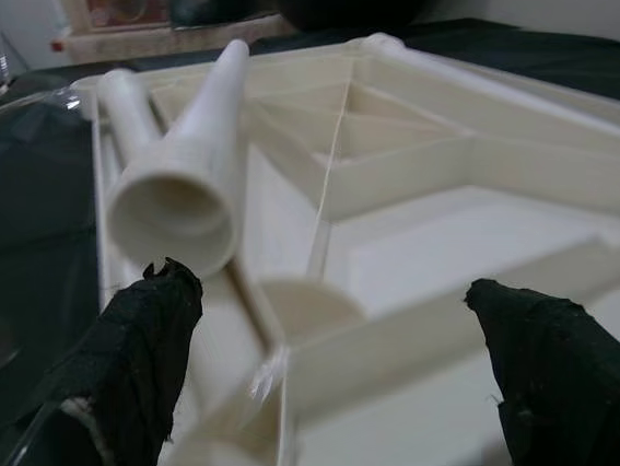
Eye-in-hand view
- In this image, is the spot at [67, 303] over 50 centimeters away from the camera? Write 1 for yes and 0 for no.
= 0
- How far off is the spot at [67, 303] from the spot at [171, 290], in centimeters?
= 15.3
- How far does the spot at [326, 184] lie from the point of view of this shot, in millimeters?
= 256
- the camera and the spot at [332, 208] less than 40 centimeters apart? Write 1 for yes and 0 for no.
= 1
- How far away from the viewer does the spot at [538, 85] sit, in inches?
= 14.3
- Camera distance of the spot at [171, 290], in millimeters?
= 89
